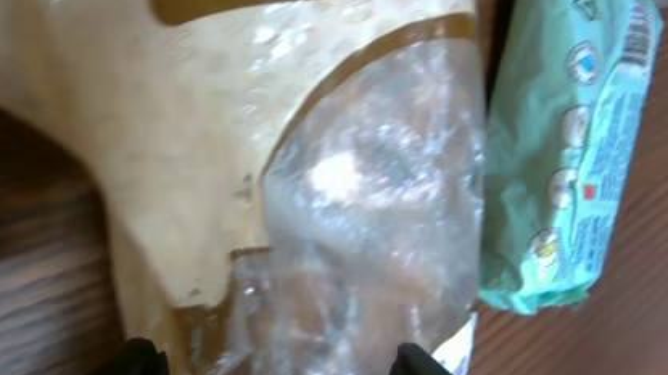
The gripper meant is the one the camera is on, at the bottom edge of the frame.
Left or right of the claw is the snack bag near <578, 60>?
A. left B. right
Answer:
B.
What is the forward (approach-axis) distance from the jaw tips to the snack bag near <578, 60>?
A. 53 mm B. 88 mm
Answer:
B.
Please report the up or down distance, in the wrist camera image, between the gripper's pointing line and the snack bag near <578, 60>.
A. 36 mm up B. 36 mm down
Answer:
A.
